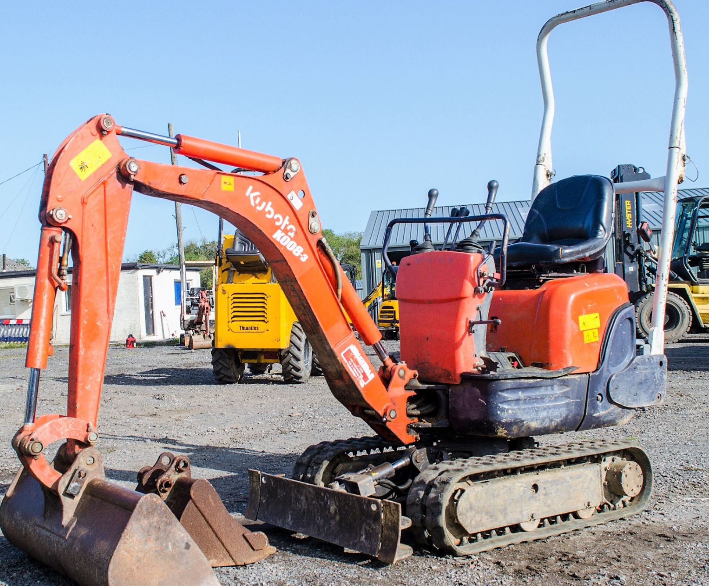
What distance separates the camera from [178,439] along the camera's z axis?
333 inches

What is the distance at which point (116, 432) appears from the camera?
351 inches

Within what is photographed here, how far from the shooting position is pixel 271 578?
420cm

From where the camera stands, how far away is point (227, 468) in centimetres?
696

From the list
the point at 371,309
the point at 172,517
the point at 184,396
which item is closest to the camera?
the point at 172,517

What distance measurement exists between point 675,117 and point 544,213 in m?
1.19

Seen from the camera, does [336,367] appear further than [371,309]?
No

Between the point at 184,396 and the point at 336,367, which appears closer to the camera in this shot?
the point at 336,367

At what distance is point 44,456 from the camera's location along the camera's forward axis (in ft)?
12.5

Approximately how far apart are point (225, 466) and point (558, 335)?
3.18 meters

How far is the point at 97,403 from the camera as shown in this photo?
13.7ft

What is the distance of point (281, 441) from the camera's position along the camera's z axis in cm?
825

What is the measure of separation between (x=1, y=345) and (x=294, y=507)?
30209 millimetres

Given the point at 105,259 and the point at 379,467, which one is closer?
the point at 105,259

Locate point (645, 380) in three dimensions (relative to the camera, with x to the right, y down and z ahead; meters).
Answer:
(2.01, 0.60, 5.79)

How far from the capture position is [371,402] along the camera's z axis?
16.6 feet

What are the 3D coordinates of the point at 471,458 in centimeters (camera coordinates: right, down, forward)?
(70, 99, 496)

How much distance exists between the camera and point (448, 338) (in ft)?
16.8

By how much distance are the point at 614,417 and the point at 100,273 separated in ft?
11.4

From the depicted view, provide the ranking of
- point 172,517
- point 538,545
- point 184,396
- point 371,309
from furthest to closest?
1. point 371,309
2. point 184,396
3. point 538,545
4. point 172,517

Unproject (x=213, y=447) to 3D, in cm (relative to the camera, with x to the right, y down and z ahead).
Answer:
(-136, 149, 797)

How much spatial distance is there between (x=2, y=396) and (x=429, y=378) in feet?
31.4

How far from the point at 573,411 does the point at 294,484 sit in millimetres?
1839
